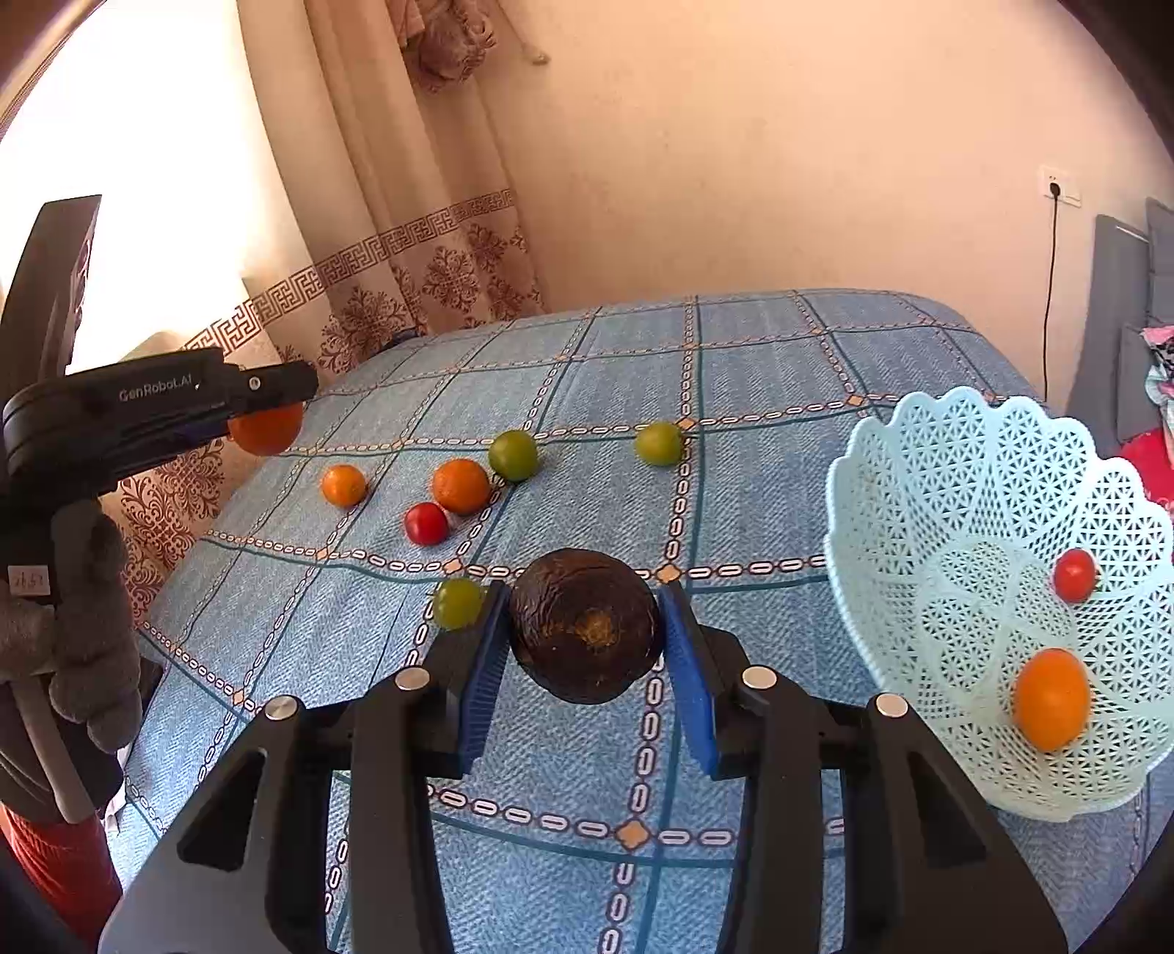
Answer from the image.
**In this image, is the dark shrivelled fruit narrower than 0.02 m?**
no

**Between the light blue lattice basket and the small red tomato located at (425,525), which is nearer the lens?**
the light blue lattice basket

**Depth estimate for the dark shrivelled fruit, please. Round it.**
0.10 m

